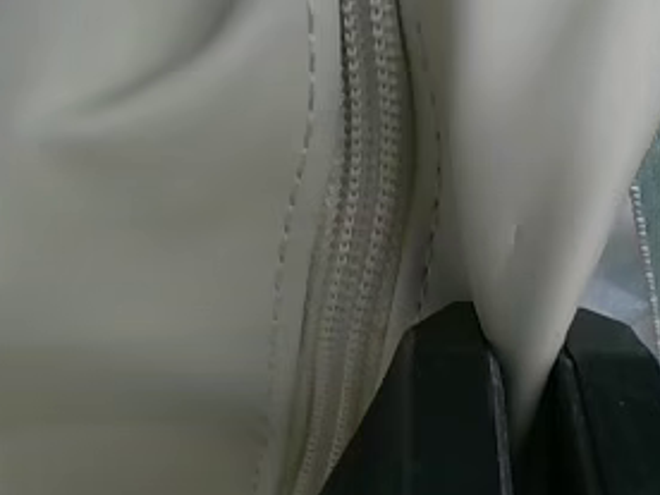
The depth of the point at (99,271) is 11.5 cm.
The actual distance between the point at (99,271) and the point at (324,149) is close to 3.2 cm.
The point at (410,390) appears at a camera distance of 7.1 cm.
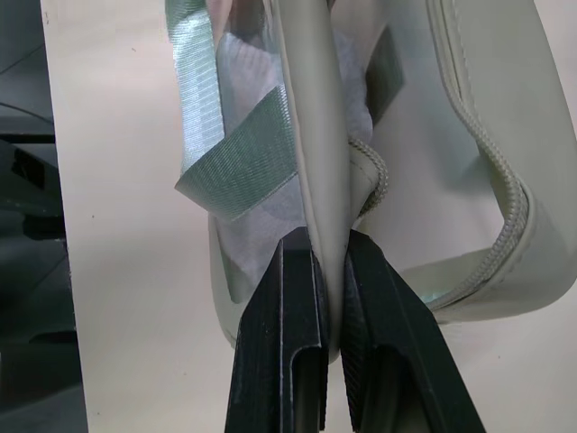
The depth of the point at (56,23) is 23.6 cm.
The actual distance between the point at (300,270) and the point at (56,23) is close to 26.9 cm.
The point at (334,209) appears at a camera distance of 7.1 cm.
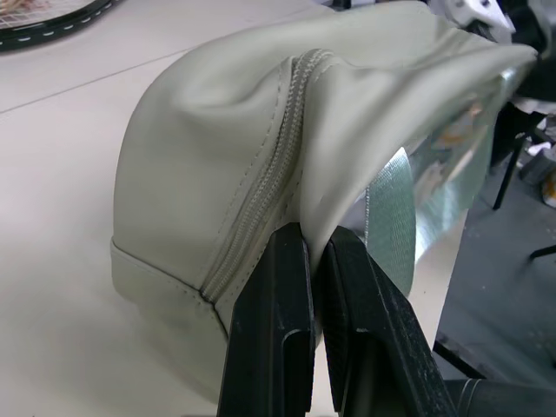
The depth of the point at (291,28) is 13.5 cm.
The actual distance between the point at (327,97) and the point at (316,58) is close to 1.6 cm.
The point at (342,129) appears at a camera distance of 9.2 cm.
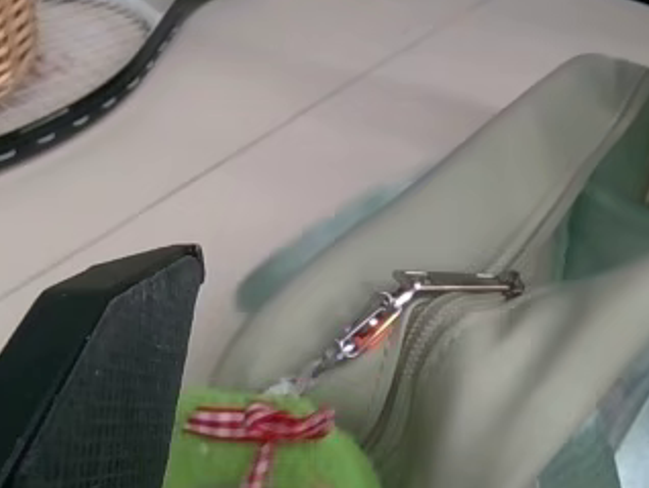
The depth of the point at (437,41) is 64.4 cm.
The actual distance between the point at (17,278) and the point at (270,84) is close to 23.4 cm.
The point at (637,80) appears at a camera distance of 26.4 cm.
